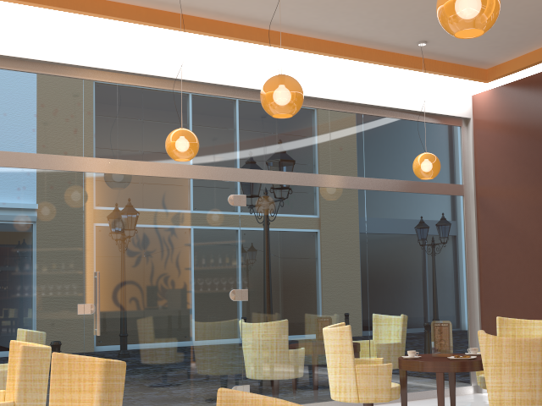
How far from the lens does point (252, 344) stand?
785 centimetres

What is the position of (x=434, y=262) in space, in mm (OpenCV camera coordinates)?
(2020, 736, 9165)

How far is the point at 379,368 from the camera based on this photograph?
20.8 feet

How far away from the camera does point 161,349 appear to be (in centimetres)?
737

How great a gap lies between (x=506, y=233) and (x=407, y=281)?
134 centimetres

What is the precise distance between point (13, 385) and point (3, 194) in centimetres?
221

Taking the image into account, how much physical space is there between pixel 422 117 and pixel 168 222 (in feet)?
11.9

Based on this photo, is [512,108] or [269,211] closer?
[269,211]

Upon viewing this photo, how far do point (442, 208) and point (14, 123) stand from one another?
201 inches

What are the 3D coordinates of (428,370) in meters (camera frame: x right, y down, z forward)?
(1.37, 1.46, 6.46)

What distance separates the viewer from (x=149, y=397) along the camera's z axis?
725cm

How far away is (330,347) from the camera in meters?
6.53

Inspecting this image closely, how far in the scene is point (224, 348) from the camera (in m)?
7.69

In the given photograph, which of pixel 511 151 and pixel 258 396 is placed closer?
pixel 258 396

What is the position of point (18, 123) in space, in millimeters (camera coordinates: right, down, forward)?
(-2303, -726, 6990)

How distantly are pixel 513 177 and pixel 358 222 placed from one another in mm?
1996

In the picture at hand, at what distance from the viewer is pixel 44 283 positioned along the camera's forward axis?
692cm

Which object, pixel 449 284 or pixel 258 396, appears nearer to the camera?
pixel 258 396

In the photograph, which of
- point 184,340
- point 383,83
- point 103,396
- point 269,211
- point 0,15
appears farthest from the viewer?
point 383,83

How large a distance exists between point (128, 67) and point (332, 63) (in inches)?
92.6

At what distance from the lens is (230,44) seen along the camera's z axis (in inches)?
309

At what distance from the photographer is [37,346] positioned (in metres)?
4.77

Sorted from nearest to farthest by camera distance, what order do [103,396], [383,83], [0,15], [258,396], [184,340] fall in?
[258,396], [103,396], [0,15], [184,340], [383,83]
